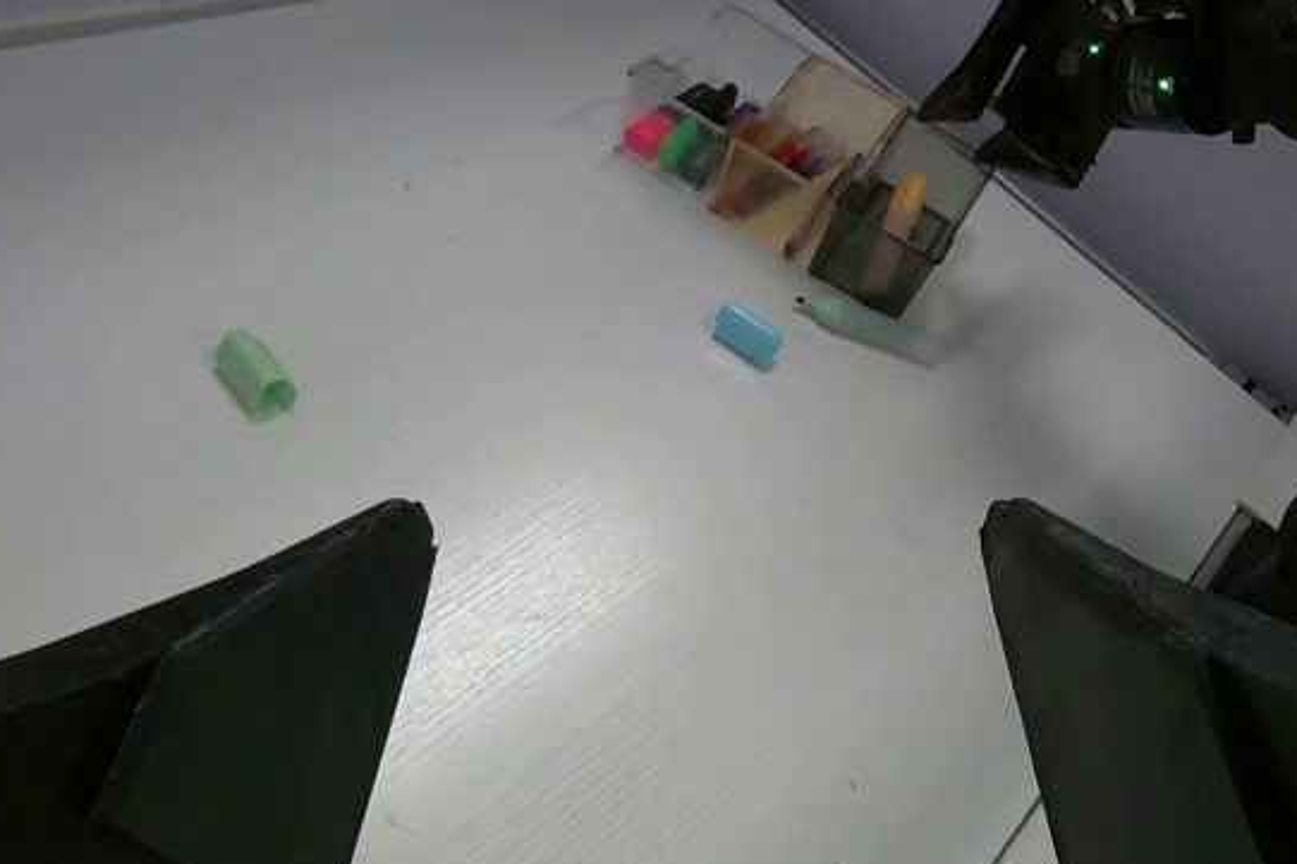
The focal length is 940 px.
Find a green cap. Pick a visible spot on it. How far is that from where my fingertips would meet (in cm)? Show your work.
Where the fingertips would meet: at (704, 517), depth ≈ 14.9 cm
Green cap: at (259, 379), depth ≈ 44.0 cm
Ahead = object depth - fingertip depth = 44.0 - 14.9 = 29.1 cm
Right of the fingertips ≈ -22.2 cm
Down from the fingertips ≈ -3.3 cm
Distance = sqrt(ahead^2 + right^2 + down^2) = sqrt(29.1^2 + (-22.2)^2 + (-3.3)^2) = 36.7 cm
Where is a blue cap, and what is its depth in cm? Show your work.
Position in the image: (743, 331)
Edges: (717, 315), (775, 353)
Size in pixels = sqrt((775 - 717)^2 + (353 - 315)^2) = 69 px
Physical size ≈ 4.3 cm
Depth = focal length * physical size / size in pixels = 940 * 4.3 / 69 = 58.6 cm
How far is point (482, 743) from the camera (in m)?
0.39
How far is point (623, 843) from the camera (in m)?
0.39
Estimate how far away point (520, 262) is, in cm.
56.7
